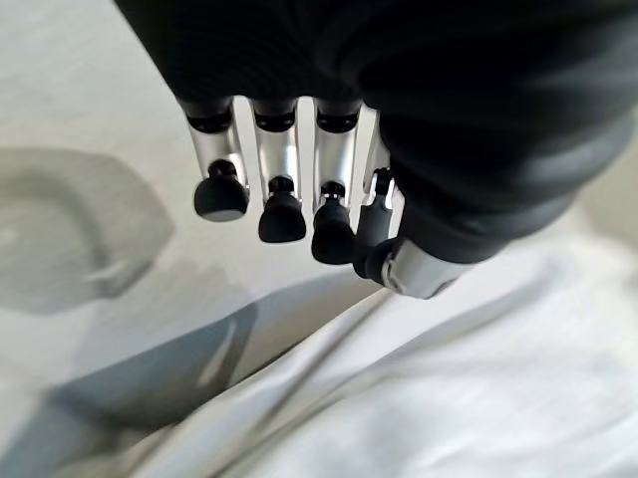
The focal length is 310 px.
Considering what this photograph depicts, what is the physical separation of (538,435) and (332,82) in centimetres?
21.0

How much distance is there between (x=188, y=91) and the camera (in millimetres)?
80

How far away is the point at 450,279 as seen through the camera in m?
0.09

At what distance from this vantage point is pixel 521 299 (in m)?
0.21

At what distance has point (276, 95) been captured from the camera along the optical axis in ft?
0.26

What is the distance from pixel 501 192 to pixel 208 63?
69mm

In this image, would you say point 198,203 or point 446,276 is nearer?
point 446,276

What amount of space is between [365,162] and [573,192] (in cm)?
19.6

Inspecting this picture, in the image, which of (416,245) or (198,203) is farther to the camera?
(198,203)

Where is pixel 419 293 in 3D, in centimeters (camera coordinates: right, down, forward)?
(3.0, 1.2, 10.0)

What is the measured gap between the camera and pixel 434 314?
7.40 inches

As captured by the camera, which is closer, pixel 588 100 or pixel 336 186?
pixel 588 100

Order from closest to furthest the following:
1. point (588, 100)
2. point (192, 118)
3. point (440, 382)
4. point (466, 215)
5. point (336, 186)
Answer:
point (588, 100)
point (466, 215)
point (192, 118)
point (336, 186)
point (440, 382)

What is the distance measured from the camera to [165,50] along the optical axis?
0.07m

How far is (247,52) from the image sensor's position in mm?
67

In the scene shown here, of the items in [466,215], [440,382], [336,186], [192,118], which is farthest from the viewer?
[440,382]

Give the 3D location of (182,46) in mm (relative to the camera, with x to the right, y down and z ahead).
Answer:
(-31, -45, 67)

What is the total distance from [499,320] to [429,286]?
0.13m

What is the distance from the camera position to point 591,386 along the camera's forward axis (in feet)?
0.68

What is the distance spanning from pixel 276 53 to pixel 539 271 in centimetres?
24.0

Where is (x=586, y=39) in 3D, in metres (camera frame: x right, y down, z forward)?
(0.037, -0.031, 0.044)

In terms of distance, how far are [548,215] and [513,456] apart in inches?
6.22

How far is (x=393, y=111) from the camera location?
6.3cm
